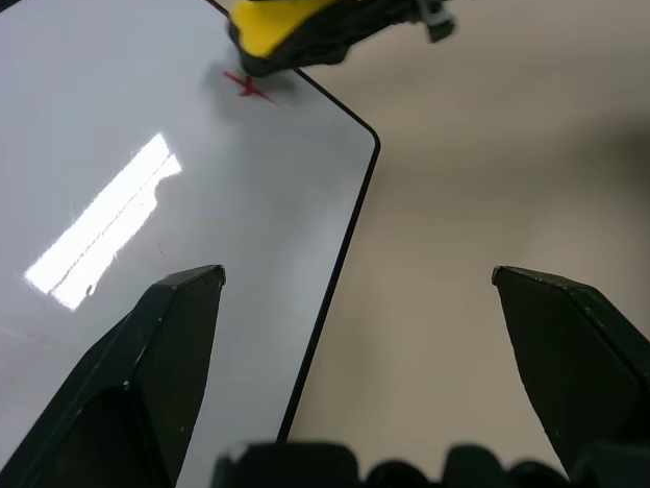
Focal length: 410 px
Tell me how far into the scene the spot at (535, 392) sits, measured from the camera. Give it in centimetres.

8.4 cm.

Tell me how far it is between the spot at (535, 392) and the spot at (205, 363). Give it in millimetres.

70 mm.

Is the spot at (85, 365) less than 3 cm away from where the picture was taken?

Nope.

